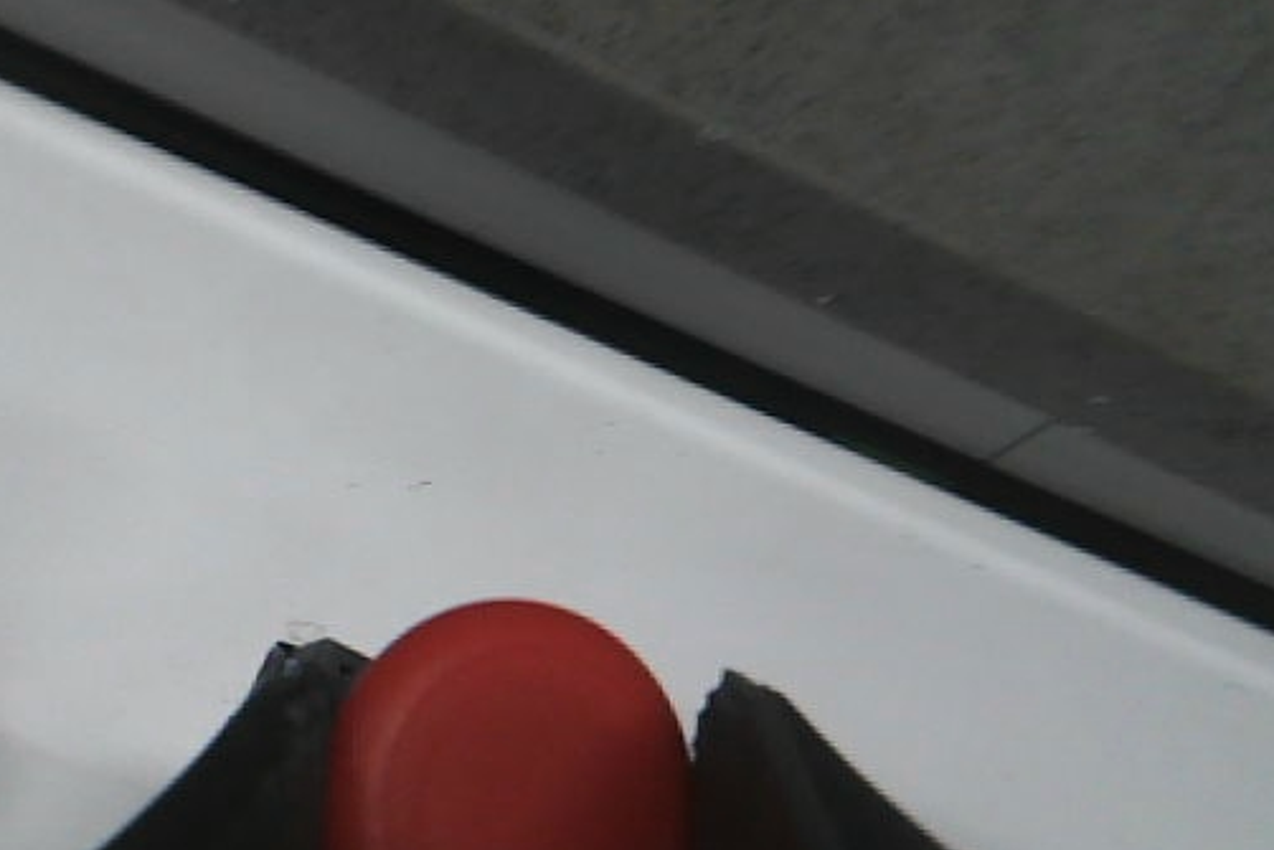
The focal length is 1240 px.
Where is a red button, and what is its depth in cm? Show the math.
Pixel: (508, 754)
Opposite edges: (328, 813), (686, 813)
Size in pixels = 686 - 328 = 358 px
Actual size ≈ 3.4 cm
Distance = focal length × actual size / size in pixels = 1240 × 3.4 / 358 = 11.8 cm
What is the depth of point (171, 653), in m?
0.31
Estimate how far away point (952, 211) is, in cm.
31.1
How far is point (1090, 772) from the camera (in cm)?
37.4
